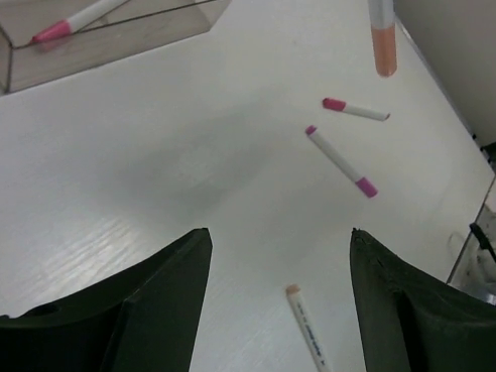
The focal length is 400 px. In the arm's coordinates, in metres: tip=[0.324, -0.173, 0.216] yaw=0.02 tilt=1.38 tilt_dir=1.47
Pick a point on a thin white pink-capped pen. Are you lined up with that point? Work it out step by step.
Thin white pink-capped pen: at (76, 22)
Going straight down, the gripper lands at: (137, 316)
Gap right in the image ≈ -0.098 m
Gap up in the image ≈ 0.235 m
Image right, in the arm's axes = (cos(yaw), sin(yaw)) = (cos(0.02), sin(0.02)) = (1.000, 0.020)
Image up, in the arm's axes = (-sin(yaw), cos(yaw)) = (-0.020, 1.000)
Move = gap right · image right + gap up · image up = -0.098 · (1.000, 0.020) + 0.235 · (-0.020, 1.000) = (-0.103, 0.233) m
New position = tip + move = (0.324, -0.173) + (-0.103, 0.233) = (0.221, 0.060) m
Distance to move = √((-0.103)² + 0.233²) = 0.255 m
Lined up (within 0.02 m)? 0.255 ≥ 0.02, so no
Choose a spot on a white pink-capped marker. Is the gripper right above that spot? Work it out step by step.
White pink-capped marker: at (363, 183)
Going straight down, the gripper lands at: (137, 316)
Gap right in the image ≈ 0.246 m
Gap up in the image ≈ 0.182 m
Image right, in the arm's axes = (cos(yaw), sin(yaw)) = (cos(0.02), sin(0.02)) = (1.000, 0.020)
Image up, in the arm's axes = (-sin(yaw), cos(yaw)) = (-0.020, 1.000)
Move = gap right · image right + gap up · image up = 0.246 · (1.000, 0.020) + 0.182 · (-0.020, 1.000) = (0.242, 0.187) m
New position = tip + move = (0.324, -0.173) + (0.242, 0.187) = (0.566, 0.014) m
Distance to move = √(0.242² + 0.187²) = 0.306 m
Lined up (within 0.02 m)? 0.306 ≥ 0.02, so no
